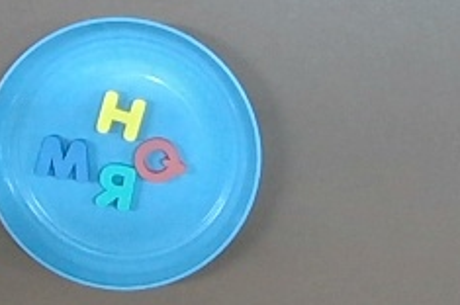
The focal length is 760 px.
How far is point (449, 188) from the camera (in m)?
0.57
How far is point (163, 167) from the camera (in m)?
0.56
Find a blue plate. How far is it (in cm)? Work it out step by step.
Location: (122, 157)
Opposite edges: (22, 55), (219, 252)
Size in the image = sqrt((219 - 22)**2 + (252 - 55)**2) = 279 px
Physical size ~ 19.6 cm
Depth = focal length * physical size / size in the image = 760 * 19.6 / 279 = 53.4 cm
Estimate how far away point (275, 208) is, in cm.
56.7
